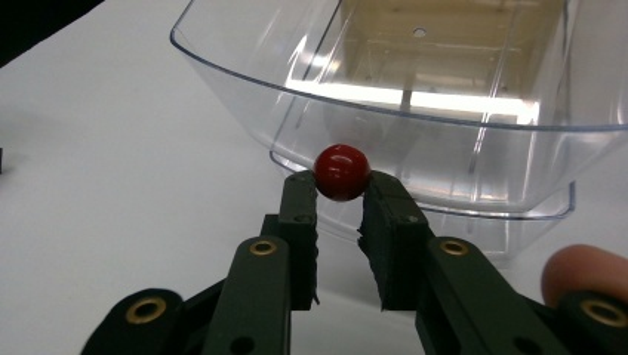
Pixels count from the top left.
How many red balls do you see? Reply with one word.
One

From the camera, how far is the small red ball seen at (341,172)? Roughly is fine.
roughly 11 cm

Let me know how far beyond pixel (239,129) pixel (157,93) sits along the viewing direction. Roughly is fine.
roughly 6 cm

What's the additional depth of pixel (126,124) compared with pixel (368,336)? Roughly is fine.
roughly 14 cm

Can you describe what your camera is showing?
My dark gripper is holding a small, shiny red ball in front of a clear plastic container on a white surface.

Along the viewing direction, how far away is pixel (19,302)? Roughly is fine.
roughly 19 cm

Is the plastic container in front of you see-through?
Yes, it's clear plastic.

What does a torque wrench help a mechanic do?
It helps tighten a bolt or nut to a specific torque.

